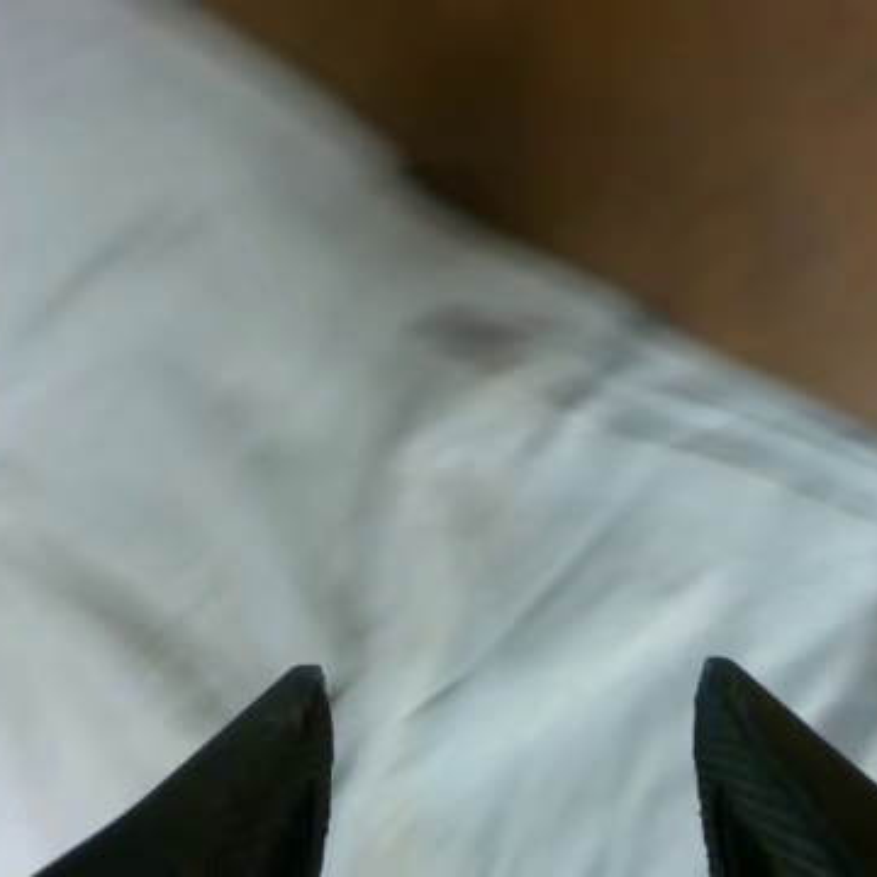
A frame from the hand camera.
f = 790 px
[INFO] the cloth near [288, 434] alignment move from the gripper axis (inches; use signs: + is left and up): (2.5, -0.9)
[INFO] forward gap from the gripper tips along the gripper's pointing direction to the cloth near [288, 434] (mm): 133
